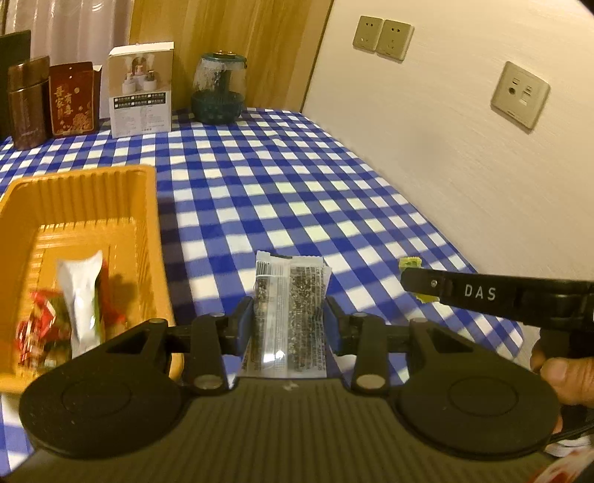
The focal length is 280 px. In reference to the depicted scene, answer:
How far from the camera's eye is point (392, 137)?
525mm

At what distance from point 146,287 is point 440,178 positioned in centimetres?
48.5

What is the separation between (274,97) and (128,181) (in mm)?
554

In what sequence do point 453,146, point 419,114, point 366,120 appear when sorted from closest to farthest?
point 453,146, point 419,114, point 366,120

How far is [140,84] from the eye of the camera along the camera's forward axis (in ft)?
1.392

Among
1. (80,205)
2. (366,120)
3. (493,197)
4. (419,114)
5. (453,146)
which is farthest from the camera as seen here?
(366,120)

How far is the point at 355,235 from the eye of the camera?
0.395 m

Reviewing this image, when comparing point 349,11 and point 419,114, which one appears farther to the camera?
point 349,11

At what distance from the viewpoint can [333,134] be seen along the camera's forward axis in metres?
0.690

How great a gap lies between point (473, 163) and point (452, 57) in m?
0.199

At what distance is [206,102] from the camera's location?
544 millimetres

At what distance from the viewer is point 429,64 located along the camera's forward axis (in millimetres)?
401

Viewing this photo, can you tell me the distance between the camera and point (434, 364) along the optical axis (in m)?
0.061

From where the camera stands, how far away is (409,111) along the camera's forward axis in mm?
472

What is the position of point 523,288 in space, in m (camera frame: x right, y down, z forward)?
(0.105, 0.024, 0.089)

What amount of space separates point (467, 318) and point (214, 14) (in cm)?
78.5

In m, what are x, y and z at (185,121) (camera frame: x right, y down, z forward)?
(-0.243, -0.266, 0.579)

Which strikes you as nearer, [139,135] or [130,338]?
[130,338]

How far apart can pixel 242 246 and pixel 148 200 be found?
0.405 feet

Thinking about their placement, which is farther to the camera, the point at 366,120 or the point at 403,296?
the point at 366,120

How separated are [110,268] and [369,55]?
2.116 ft

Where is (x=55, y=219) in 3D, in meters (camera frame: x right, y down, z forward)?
(-0.309, -0.020, 0.270)

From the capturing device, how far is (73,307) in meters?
0.177
